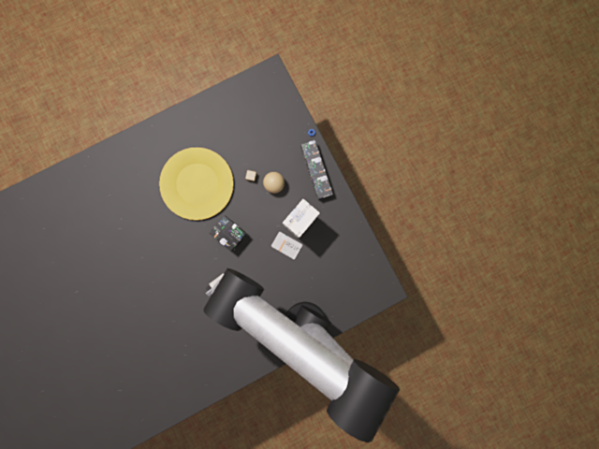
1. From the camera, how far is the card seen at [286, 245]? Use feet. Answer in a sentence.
Looking through the camera, the card seen at [286, 245] is about 4.0 ft away.
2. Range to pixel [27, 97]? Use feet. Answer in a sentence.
From the lens, pixel [27, 97] is about 6.0 ft away.
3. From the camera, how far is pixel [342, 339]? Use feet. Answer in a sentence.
Pixel [342, 339] is at a depth of 6.0 ft.
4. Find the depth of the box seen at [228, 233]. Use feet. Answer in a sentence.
The depth of the box seen at [228, 233] is 3.9 ft.
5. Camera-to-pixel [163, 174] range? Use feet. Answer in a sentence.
Seen from the camera, pixel [163, 174] lies at a depth of 4.0 ft.
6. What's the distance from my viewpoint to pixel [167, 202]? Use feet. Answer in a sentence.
From where the picture was taken, pixel [167, 202] is about 4.0 ft away.
